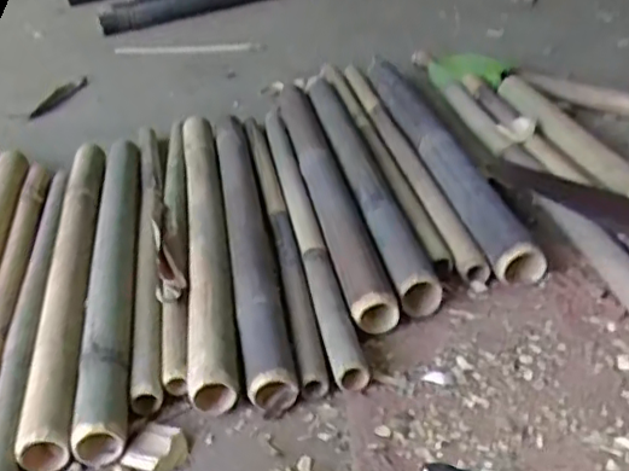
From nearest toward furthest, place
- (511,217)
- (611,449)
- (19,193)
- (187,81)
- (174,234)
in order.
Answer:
(611,449)
(511,217)
(174,234)
(19,193)
(187,81)

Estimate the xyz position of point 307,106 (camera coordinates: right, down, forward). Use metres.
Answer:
(-0.013, -0.232, 1.280)

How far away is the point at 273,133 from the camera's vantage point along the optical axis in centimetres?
121.2

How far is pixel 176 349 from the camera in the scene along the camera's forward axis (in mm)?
731

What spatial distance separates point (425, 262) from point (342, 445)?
25.0 centimetres

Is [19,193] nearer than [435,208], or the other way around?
[435,208]

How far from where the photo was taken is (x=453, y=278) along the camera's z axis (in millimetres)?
818

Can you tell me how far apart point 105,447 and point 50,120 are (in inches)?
37.03

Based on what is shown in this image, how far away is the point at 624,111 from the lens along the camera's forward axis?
3.563 feet

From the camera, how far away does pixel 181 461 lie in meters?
0.66

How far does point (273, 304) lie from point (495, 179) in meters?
0.40

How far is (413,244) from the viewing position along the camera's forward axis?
2.757 ft

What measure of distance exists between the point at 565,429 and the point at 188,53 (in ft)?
3.92

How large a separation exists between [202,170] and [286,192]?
146mm

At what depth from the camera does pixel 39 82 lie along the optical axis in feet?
4.75

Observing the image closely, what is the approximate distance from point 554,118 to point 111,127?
0.78 m

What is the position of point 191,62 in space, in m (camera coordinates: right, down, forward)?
(-0.269, -0.378, 1.551)

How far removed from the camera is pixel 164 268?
0.86m

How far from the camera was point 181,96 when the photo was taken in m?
1.52

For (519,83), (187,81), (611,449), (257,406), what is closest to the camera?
(611,449)

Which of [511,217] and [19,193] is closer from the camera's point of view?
[511,217]

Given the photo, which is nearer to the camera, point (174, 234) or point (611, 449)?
point (611, 449)

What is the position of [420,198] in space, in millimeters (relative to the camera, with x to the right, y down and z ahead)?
(147, -51, 988)
